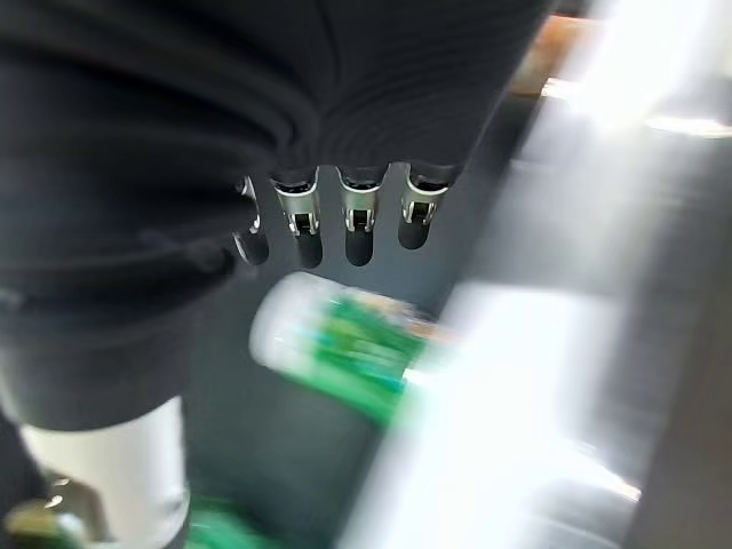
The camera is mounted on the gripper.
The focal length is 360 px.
Give me the depth of the spot at pixel <477, 482>.
A) 0.265 meters B) 0.183 meters C) 0.386 meters
B)
which is deeper the spot at pixel <435, 359> or the spot at pixel <45, 392>
A) the spot at pixel <435, 359> B) the spot at pixel <45, 392>
A)
When you look at this picture and think about how far things are from the camera, which would you say is nearer, the spot at pixel <440, 152> or the spot at pixel <430, 53>?
A) the spot at pixel <440, 152> B) the spot at pixel <430, 53>
B)
Which of the spot at pixel <64, 141> and the spot at pixel <94, 479> is at the greater distance from the camera?
A) the spot at pixel <94, 479> B) the spot at pixel <64, 141>
A)
Let me check the distance from the spot at pixel <430, 53> to the spot at pixel <45, 392>.
A) 0.043 meters B) 0.076 meters
B)
Find the real distance, not the image one, between the spot at pixel <64, 141> and the spot at pixel <477, 482>.
A) 0.112 meters B) 0.061 meters C) 0.206 meters D) 0.034 meters
C)
